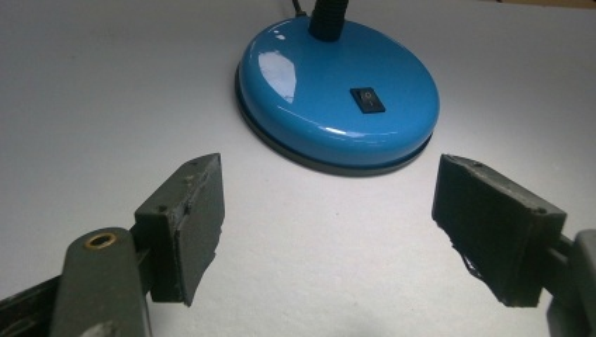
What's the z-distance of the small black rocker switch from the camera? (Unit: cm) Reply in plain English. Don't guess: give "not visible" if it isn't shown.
It's 18.3 centimeters away.
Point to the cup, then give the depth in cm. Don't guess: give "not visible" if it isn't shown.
not visible
